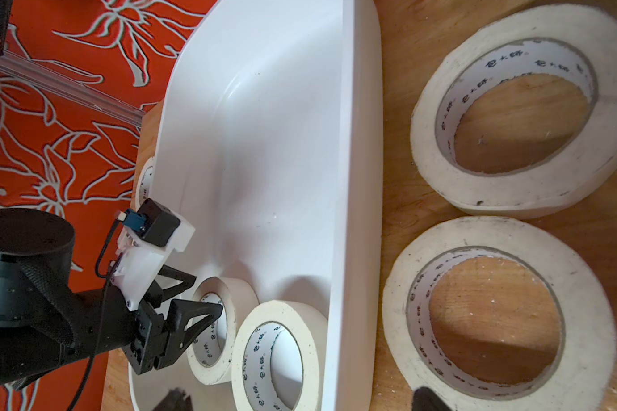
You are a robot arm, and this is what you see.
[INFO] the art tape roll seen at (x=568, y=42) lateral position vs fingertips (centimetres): 15.0 to the right
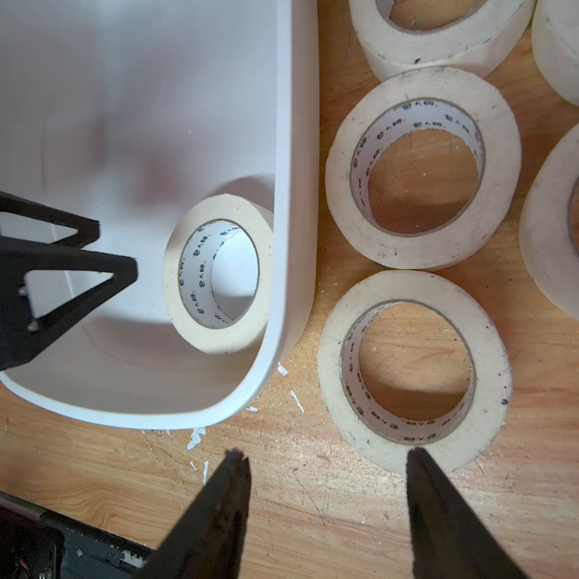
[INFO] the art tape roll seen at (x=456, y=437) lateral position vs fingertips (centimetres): 7.3 to the right
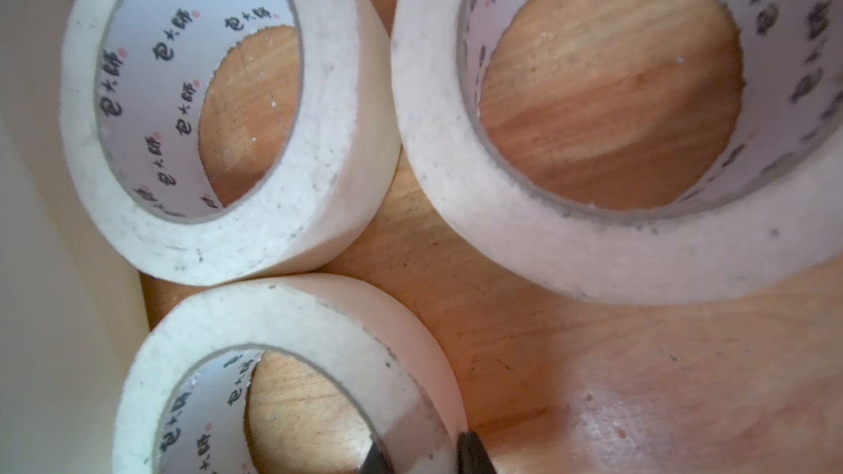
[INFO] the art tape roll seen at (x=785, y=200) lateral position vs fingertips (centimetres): 7.0 to the right
